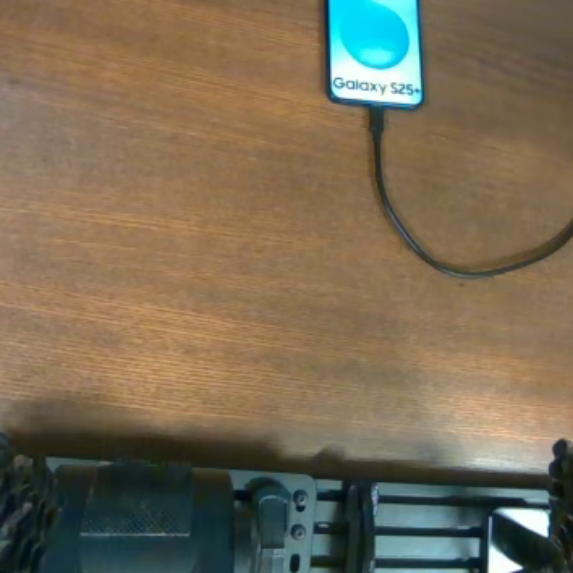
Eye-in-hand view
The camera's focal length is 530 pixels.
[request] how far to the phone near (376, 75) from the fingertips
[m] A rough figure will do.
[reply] around 0.36 m
